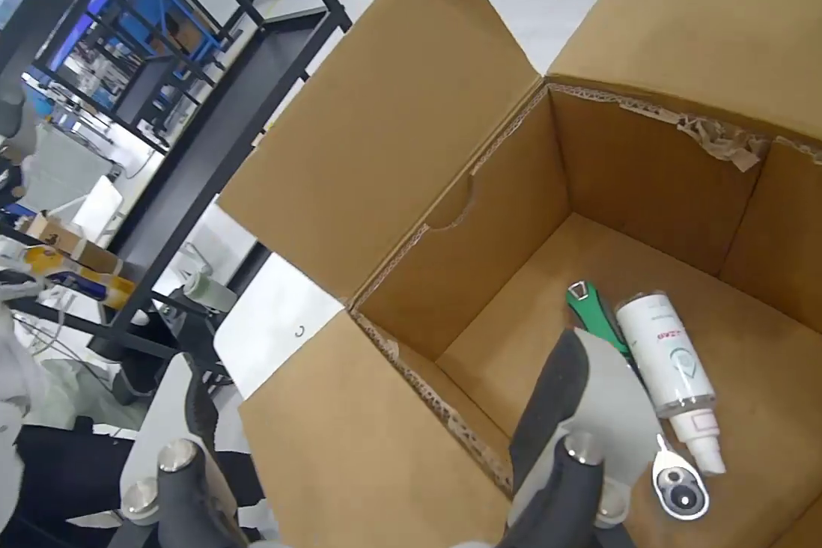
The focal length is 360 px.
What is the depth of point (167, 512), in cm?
7.0
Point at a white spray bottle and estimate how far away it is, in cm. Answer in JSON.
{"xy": [668, 360], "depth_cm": 26.6}
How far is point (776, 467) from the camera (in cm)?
23.8
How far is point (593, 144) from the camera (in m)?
0.287
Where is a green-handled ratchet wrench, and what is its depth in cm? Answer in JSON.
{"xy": [596, 309], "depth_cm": 32.2}
